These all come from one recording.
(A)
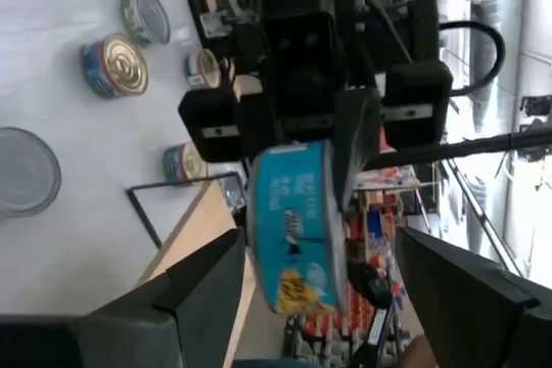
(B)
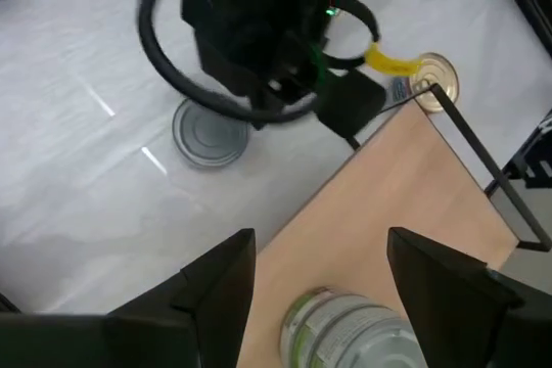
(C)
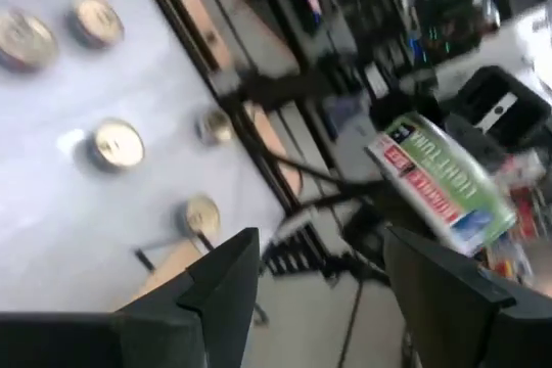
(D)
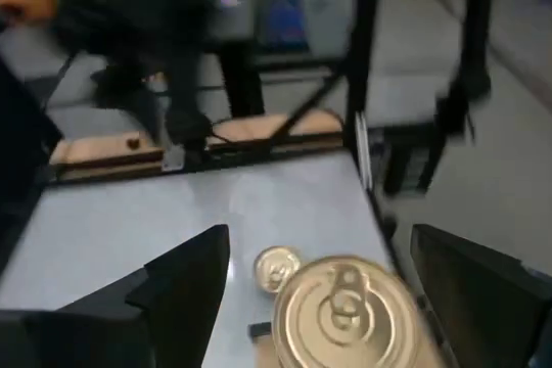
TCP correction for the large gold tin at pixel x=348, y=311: 2.4 centimetres to the right, 7.7 centimetres down
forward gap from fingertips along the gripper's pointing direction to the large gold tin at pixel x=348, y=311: 5.9 centimetres
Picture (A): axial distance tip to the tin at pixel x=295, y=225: 2.2 centimetres
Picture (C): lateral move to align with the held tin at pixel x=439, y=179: 8.3 centimetres to the right
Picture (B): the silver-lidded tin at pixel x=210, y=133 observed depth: 37.0 centimetres
